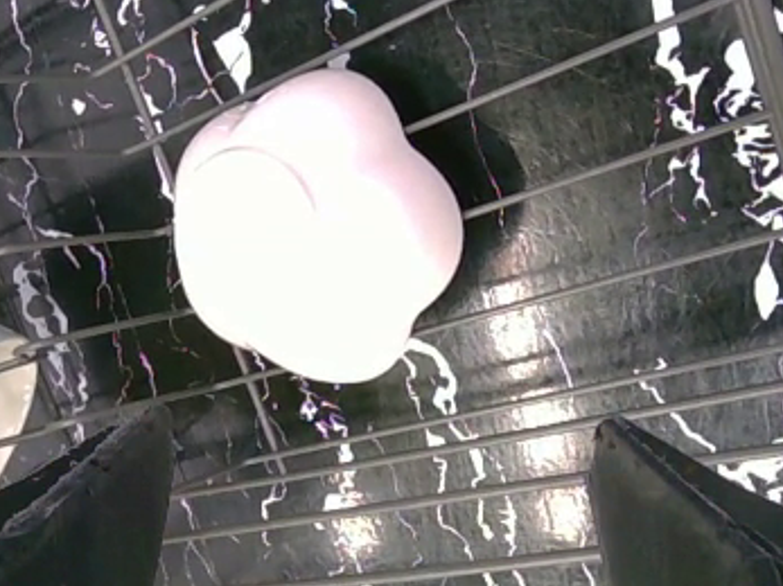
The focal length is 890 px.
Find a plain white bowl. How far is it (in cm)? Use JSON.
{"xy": [317, 231], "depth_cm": 24.3}
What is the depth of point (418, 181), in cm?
25.4
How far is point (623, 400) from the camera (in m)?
0.284
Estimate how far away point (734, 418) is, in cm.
27.0
